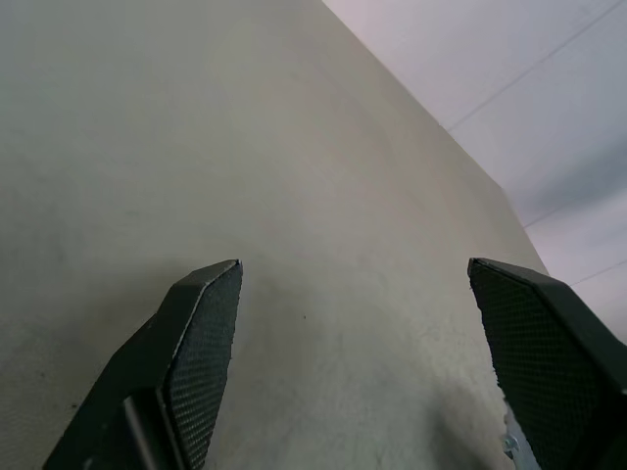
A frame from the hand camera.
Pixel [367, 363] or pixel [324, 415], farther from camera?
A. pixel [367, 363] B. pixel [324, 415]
A. pixel [367, 363]
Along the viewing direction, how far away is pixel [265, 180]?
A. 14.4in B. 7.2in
B. 7.2in
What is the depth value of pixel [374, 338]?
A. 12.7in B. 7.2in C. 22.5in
B. 7.2in
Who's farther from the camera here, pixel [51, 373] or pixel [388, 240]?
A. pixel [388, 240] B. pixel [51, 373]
A. pixel [388, 240]
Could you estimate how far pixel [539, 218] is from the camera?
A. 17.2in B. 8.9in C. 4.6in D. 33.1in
D. 33.1in
